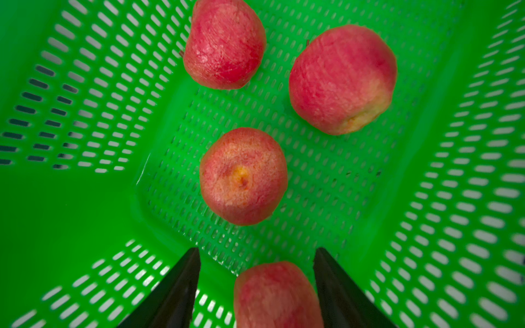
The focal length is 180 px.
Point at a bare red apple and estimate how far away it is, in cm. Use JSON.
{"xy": [343, 75], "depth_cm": 9.3}
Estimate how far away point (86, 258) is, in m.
0.120
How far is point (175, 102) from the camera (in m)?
0.163
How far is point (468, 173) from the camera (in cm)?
10.4
